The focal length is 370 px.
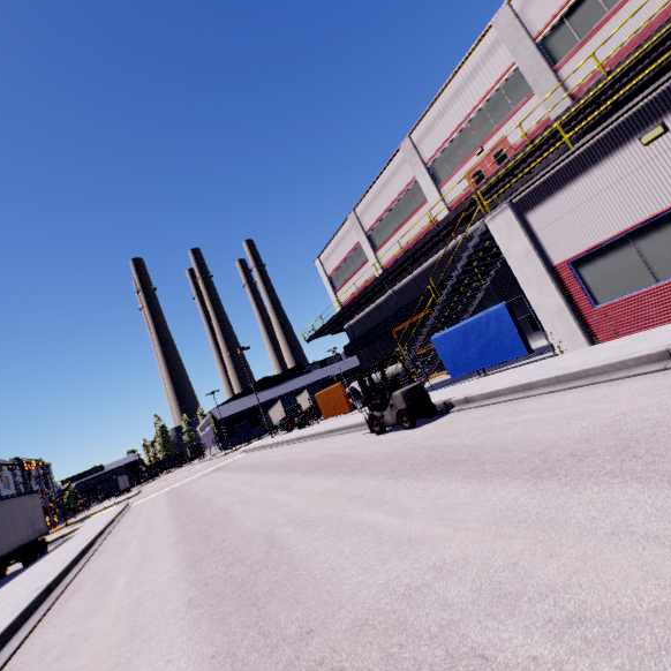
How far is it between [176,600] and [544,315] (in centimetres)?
1167

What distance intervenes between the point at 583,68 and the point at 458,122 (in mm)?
6422

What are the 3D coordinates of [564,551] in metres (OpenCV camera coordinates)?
(1.81, 1.71, 3.06)

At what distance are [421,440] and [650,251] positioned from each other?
7.38m

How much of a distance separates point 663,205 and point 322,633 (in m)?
11.1

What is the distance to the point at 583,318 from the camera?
36.0 feet

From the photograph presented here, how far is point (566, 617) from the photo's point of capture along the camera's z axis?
244 centimetres

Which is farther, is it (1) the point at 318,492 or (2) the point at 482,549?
(1) the point at 318,492

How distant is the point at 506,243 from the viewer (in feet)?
39.3

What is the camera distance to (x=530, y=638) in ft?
7.88

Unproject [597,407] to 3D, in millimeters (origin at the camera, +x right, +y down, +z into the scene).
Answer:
(4196, 1137, 6104)

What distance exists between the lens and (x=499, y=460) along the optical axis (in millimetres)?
5619

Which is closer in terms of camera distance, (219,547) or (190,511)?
(219,547)

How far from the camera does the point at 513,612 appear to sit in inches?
105

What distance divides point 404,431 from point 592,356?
5239 millimetres

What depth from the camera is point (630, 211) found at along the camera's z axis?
367 inches

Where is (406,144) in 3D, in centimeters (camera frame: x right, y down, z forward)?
(465, -1264, 2404)

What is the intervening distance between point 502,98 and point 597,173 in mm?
12149

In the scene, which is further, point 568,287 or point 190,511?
point 190,511

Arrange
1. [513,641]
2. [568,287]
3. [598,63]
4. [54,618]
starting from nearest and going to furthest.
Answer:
[513,641] → [54,618] → [568,287] → [598,63]

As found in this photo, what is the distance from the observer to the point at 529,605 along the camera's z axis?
2.66m

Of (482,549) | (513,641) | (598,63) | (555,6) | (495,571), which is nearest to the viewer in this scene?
(513,641)

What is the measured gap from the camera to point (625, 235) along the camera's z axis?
965cm
